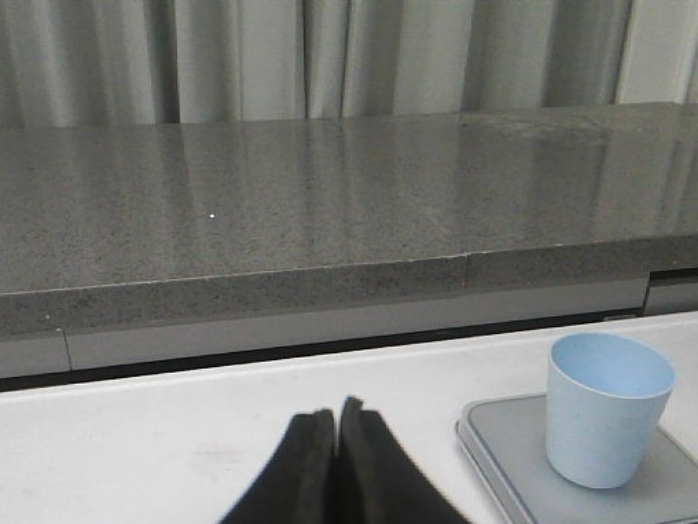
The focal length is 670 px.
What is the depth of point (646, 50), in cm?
127.1
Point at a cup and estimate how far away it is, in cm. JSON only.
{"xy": [610, 381], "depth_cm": 45.5}
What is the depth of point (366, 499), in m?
0.088
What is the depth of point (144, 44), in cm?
107.4
